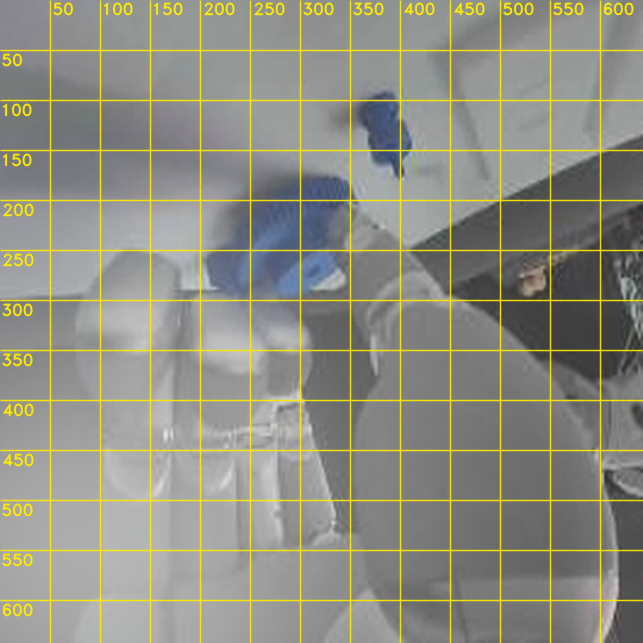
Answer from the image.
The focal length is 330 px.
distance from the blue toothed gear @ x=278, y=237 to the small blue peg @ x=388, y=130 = 6cm
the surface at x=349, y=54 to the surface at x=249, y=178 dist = 5cm
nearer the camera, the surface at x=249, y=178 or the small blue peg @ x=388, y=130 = The small blue peg @ x=388, y=130
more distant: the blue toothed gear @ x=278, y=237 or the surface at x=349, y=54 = The blue toothed gear @ x=278, y=237
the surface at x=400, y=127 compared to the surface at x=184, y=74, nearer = The surface at x=184, y=74
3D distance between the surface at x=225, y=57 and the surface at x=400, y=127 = 5cm
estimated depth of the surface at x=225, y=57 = 7cm
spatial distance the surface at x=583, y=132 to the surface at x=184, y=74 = 19cm
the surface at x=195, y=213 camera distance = 12cm
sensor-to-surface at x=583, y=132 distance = 13cm
